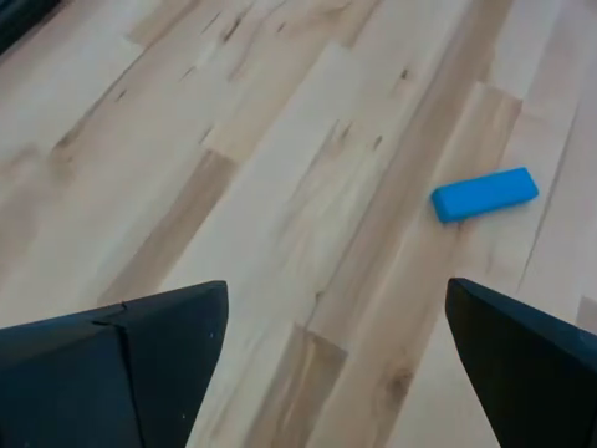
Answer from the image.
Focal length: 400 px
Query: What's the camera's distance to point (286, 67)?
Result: 0.346m
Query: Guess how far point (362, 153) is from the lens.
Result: 0.318m
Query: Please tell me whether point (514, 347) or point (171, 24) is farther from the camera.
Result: Point (171, 24)
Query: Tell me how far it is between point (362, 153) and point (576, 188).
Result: 0.173m
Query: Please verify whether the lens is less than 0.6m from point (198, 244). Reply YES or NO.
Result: YES
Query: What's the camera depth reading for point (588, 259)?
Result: 0.296m
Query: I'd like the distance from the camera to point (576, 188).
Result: 0.318m
